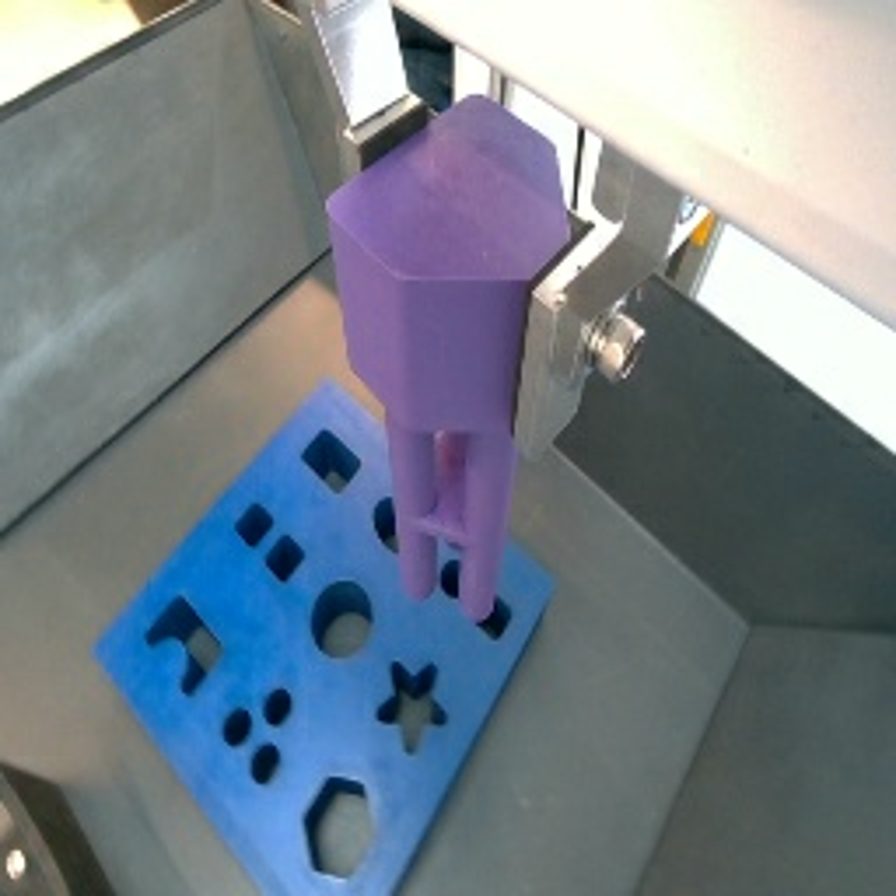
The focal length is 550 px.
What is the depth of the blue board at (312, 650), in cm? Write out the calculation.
True size ≈ 22.7 cm
Edge pixels: (185, 538), (453, 774)
Size in the image = √((453 − 185)² + (774 − 538)²) = 357 px
Distance from the camera = focal length × true size ÷ size in the image = 550 × 22.7 ÷ 357 = 35.0 cm
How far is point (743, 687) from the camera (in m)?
0.402
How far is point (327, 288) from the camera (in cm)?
56.9
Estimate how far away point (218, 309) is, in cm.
53.2
